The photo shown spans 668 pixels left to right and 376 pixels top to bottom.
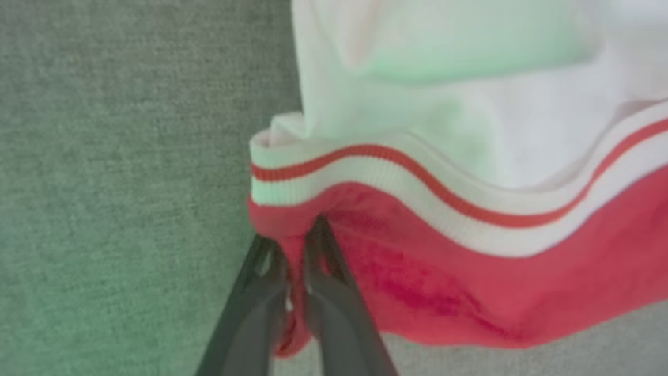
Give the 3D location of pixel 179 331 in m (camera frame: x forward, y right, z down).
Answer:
(0.098, -0.040, 0.038)

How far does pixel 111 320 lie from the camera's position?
91mm

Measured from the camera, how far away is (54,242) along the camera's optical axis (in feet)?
0.267

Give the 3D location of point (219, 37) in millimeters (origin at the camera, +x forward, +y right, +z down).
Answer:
(83, -25, -33)

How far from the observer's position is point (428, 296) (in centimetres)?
10.8

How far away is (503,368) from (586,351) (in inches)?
1.51

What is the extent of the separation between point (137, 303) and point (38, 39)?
0.207 feet

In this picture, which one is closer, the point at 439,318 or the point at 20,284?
the point at 20,284

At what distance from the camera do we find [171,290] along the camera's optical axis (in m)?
0.094

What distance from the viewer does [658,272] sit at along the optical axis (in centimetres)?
13.2

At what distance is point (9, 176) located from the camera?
7.5 cm

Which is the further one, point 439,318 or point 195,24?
point 439,318

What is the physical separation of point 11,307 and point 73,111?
49mm

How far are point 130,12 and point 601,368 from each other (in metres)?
0.217

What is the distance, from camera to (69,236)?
82 mm

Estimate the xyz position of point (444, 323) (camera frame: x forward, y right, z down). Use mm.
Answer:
(112, 31, 39)

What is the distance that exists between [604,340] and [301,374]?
12.7 centimetres

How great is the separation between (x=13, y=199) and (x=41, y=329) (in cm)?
3.3

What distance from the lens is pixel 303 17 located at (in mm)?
76

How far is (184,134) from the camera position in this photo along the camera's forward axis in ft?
0.280
